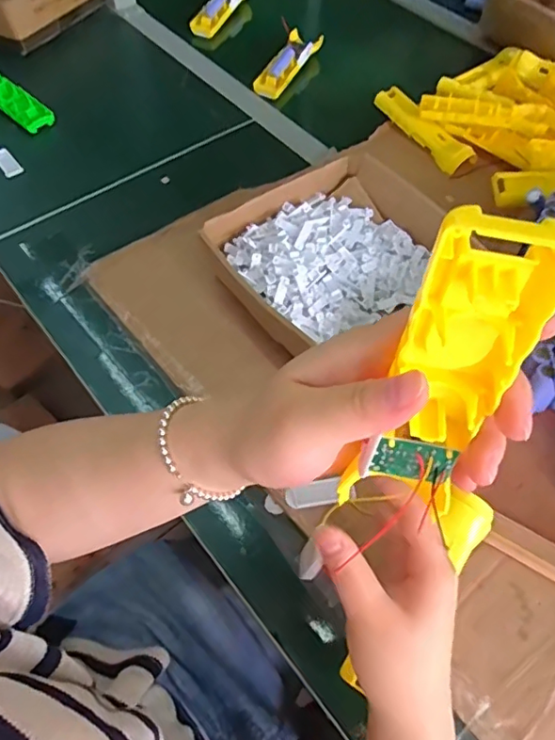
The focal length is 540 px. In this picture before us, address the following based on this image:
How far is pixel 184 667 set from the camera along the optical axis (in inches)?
18.43

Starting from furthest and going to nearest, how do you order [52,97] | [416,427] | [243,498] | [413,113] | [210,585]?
[52,97], [413,113], [210,585], [243,498], [416,427]

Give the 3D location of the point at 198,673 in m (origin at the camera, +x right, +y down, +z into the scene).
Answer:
(-0.069, 0.263, 0.468)

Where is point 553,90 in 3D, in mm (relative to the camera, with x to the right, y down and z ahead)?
(396, -400, 774)

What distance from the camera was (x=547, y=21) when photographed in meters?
0.80

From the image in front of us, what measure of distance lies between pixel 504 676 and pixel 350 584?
19.8cm

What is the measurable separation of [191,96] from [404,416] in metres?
0.78

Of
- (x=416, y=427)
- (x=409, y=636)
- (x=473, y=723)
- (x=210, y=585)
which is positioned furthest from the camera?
(x=210, y=585)

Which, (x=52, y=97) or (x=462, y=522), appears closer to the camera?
(x=462, y=522)

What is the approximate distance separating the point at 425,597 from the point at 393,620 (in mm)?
21

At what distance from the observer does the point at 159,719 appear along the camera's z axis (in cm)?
39.6

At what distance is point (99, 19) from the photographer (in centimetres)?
88.7

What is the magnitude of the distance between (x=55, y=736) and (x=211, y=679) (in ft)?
0.81

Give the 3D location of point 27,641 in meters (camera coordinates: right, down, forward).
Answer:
(-0.152, 0.166, 0.330)

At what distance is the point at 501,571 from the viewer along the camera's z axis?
42.9 centimetres

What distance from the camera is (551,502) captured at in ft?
1.50

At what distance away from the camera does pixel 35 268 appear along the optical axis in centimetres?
61.1

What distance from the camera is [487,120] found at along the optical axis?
0.71 meters

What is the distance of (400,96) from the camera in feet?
2.49

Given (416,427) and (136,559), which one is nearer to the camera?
(416,427)

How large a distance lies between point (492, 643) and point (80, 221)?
1.978 feet

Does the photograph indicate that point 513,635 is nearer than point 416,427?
No

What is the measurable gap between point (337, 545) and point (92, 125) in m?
0.72
